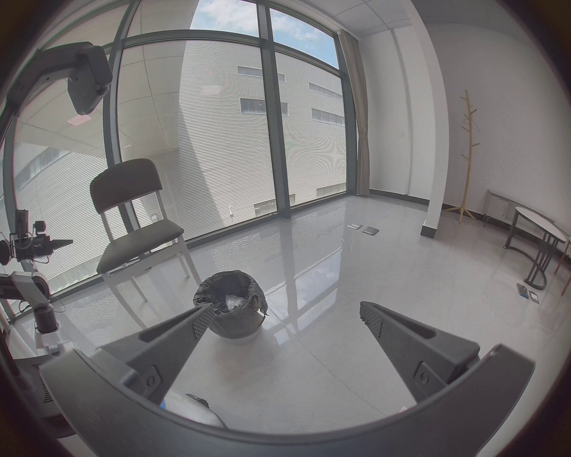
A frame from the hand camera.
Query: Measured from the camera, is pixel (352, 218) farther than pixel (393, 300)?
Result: Yes
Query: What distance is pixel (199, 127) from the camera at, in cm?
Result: 110.1 centimetres
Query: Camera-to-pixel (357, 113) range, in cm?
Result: 193.2 centimetres
